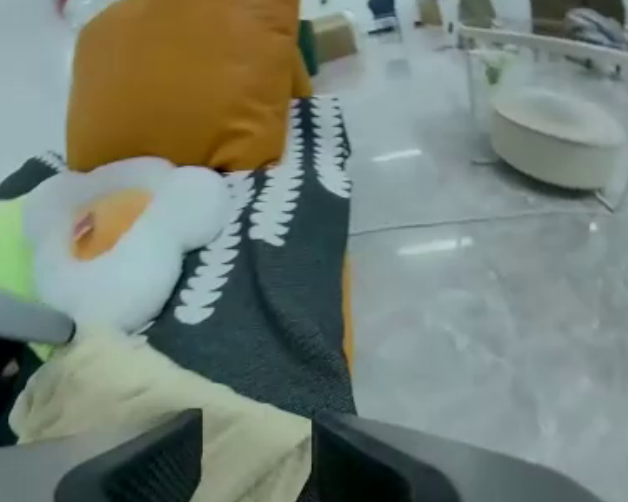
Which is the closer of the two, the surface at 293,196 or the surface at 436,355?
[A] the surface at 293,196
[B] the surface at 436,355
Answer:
[A] the surface at 293,196
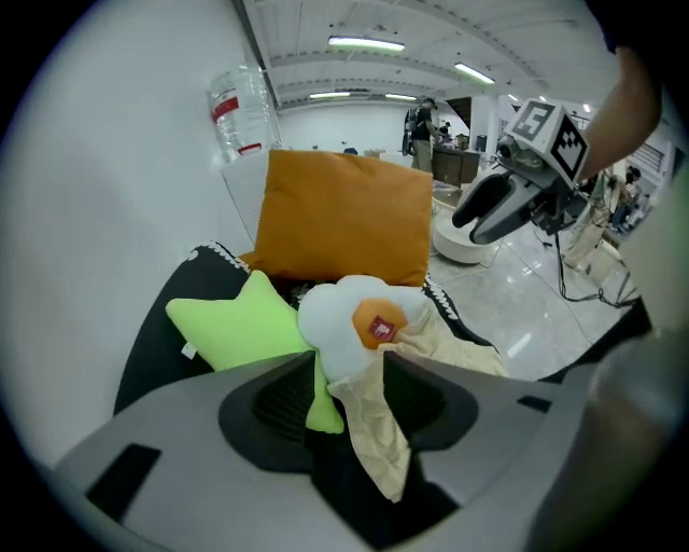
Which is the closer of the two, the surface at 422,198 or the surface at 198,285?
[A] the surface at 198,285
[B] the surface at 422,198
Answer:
[A] the surface at 198,285
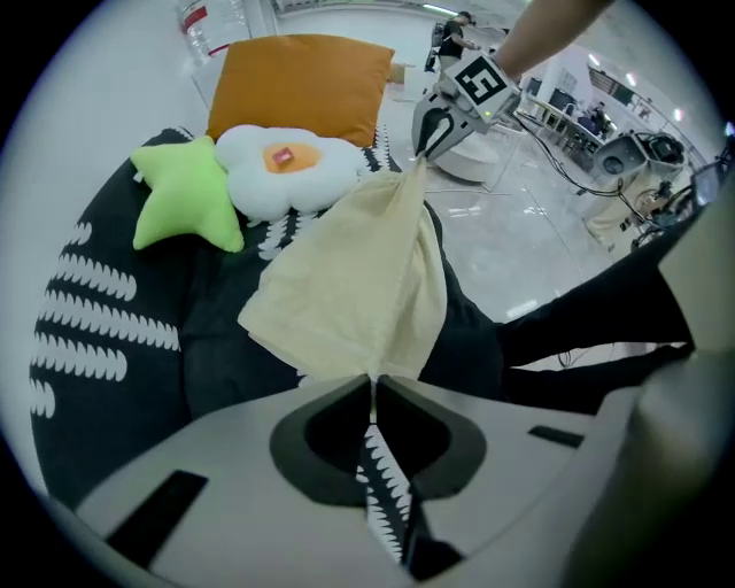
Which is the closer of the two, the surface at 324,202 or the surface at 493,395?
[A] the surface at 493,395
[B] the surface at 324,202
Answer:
[A] the surface at 493,395
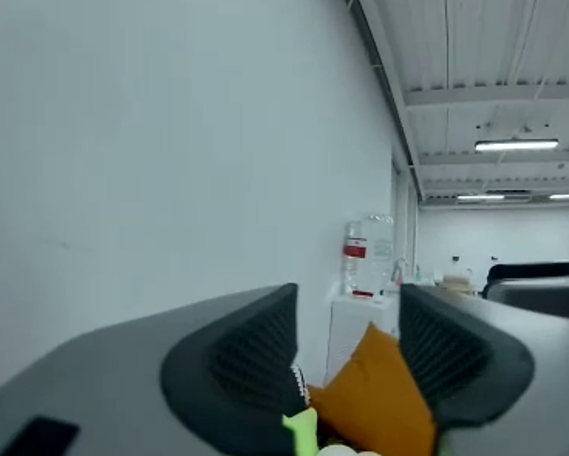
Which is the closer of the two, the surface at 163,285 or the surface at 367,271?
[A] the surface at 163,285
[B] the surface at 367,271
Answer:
[A] the surface at 163,285
